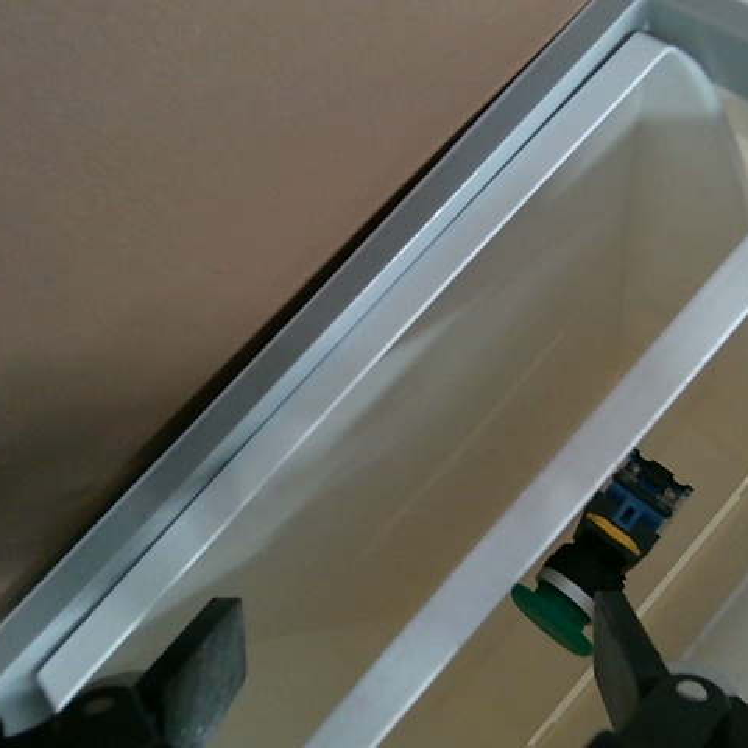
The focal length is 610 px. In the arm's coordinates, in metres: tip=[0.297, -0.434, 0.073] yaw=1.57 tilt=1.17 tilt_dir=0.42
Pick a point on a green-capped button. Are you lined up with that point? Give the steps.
Green-capped button: at (557, 611)
Spot straight below the gripper: (302, 478)
Gap right in the picture ≈ 0.038 m
Gap up in the picture ≈ -0.069 m
Picture right, in the arm's axes = (cos(yaw), sin(yaw)) = (cos(1.57), sin(1.57)) = (0.001, 1.000)
Picture up, in the arm's axes = (-sin(yaw), cos(yaw)) = (-1.000, 0.001)
Move = gap right · picture right + gap up · picture up = 0.038 · (0.001, 1.000) + (-0.069) · (-1.000, 0.001) = (0.069, 0.038) m
Goal = tip + move = (0.297, -0.434) + (0.069, 0.038) = (0.366, -0.396) m
Distance to move = √(0.069² + 0.038²) = 0.079 m
Lined up (within 0.02 m)? 0.079 ≥ 0.02, so no
